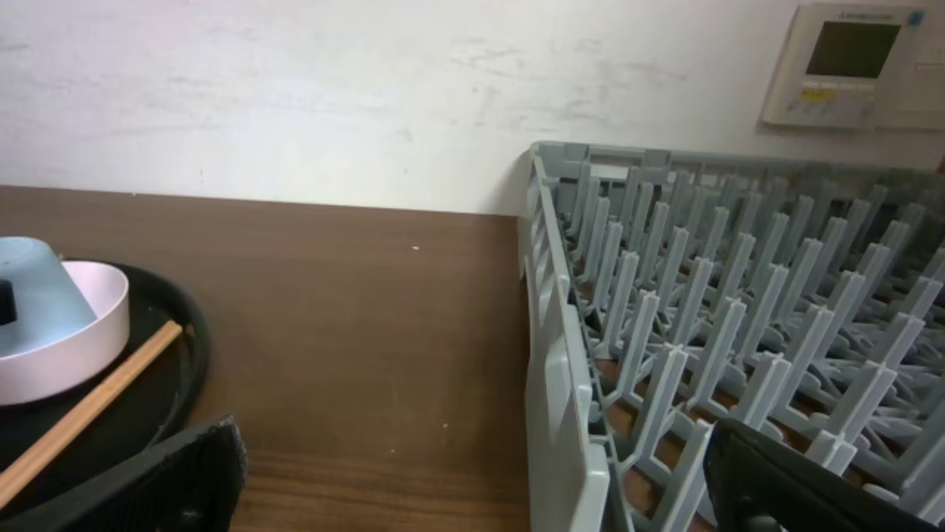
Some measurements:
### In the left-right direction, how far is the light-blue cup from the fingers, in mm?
267 mm to the left.

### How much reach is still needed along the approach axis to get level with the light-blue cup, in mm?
191 mm.

